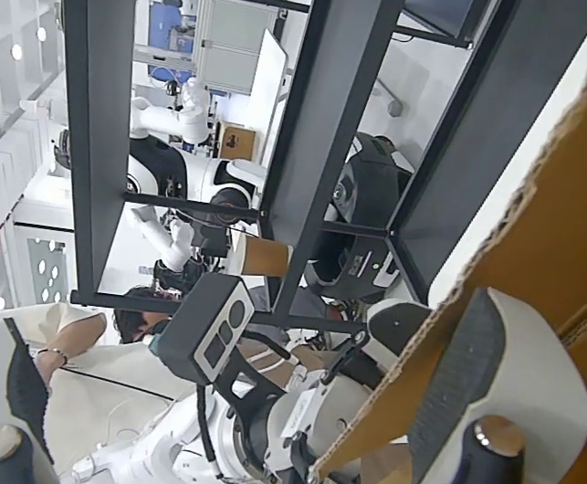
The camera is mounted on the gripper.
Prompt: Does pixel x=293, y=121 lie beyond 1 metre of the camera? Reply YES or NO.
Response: NO

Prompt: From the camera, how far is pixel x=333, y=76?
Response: The depth is 0.59 metres.

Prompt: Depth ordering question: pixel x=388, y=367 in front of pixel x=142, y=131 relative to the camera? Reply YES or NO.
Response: YES

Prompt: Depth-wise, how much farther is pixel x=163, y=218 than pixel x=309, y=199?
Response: Pixel x=163, y=218 is 0.91 metres farther back.

